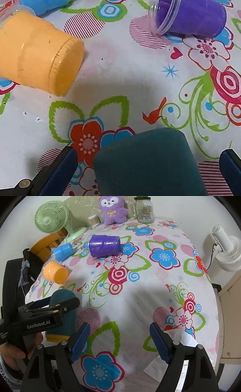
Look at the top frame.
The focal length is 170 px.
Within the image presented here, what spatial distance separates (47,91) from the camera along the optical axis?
5.28 inches

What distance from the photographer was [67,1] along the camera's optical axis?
0.686ft

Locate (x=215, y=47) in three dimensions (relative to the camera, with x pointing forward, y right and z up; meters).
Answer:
(0.193, 0.124, 0.068)

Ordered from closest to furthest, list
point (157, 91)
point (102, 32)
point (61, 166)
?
1. point (61, 166)
2. point (157, 91)
3. point (102, 32)

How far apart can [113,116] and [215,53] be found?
148mm

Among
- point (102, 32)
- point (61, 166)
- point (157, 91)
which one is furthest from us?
point (102, 32)

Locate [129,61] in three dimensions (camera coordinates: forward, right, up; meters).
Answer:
(0.177, 0.009, 0.038)

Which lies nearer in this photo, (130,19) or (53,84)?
(53,84)

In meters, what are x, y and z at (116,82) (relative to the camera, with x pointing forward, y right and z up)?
(0.166, -0.004, 0.015)

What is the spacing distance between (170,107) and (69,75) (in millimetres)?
98

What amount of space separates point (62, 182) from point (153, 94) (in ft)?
0.365

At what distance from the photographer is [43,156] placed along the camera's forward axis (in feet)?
0.438

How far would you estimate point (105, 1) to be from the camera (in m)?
0.227

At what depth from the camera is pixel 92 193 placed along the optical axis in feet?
0.398

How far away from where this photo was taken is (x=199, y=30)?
0.169 m

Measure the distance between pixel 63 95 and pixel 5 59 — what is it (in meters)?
0.067

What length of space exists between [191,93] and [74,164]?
12.7 centimetres

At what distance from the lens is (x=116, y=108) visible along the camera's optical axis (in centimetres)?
15.4

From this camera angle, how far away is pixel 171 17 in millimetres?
152

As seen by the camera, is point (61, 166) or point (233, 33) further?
point (233, 33)

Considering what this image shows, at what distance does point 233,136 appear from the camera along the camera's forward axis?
14.1 centimetres

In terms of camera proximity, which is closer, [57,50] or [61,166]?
[61,166]

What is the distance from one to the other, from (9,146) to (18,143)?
0.012 m
